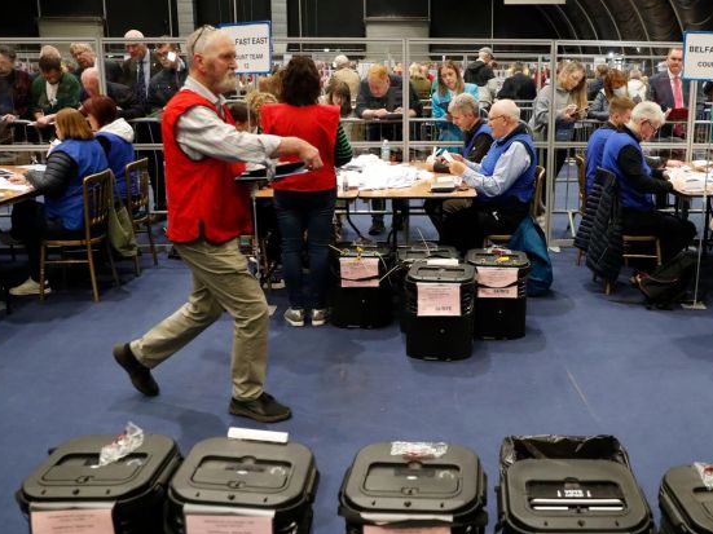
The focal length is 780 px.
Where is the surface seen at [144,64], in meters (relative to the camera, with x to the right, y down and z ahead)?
(-1.98, -1.92, 7.62)

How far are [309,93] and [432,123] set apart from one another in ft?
11.5

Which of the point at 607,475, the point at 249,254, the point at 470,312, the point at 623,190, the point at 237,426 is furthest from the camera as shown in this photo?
the point at 249,254

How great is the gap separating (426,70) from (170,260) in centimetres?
425

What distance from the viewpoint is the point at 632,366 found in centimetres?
407

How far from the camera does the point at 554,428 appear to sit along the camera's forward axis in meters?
3.39

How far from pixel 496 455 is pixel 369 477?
1.26 m

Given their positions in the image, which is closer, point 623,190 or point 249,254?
point 623,190

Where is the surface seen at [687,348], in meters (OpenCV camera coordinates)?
(1.90, 0.47, 4.29)

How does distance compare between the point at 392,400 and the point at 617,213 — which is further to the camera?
the point at 617,213

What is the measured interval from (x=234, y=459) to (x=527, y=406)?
73.4 inches

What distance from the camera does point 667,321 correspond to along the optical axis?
4.77 m

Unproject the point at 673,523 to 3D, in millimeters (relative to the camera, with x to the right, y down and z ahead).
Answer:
(800, 650, 1887)

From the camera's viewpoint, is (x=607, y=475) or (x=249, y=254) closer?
(x=607, y=475)

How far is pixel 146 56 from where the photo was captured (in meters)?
7.70

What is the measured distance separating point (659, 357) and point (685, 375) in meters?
0.27

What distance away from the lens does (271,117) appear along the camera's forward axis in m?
4.25

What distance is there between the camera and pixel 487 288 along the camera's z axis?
4.45 metres

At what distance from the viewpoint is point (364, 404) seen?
3.69 m

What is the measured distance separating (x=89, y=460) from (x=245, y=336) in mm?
1227

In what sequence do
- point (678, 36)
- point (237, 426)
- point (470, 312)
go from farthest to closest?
point (678, 36) → point (470, 312) → point (237, 426)

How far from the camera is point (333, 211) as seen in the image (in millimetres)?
4518

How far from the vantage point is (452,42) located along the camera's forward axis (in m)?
7.85
